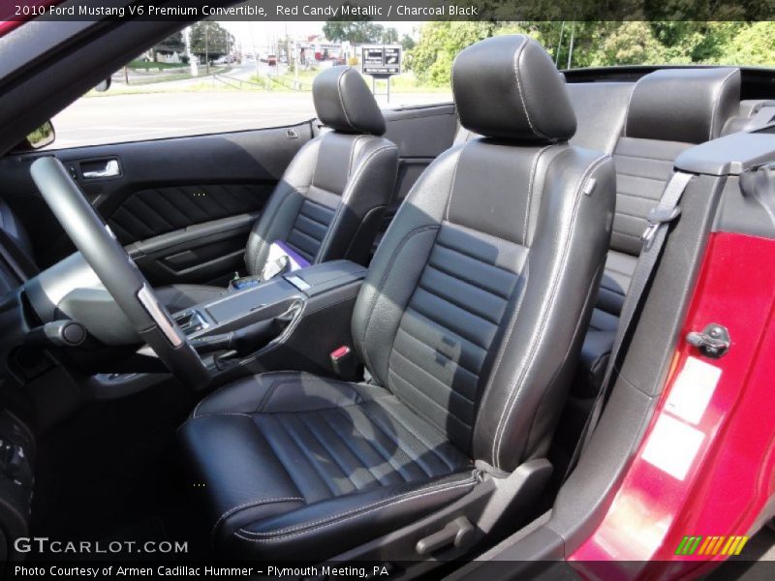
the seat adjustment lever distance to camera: 1.23 m.
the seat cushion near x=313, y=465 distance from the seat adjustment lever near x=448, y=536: 0.27 m.
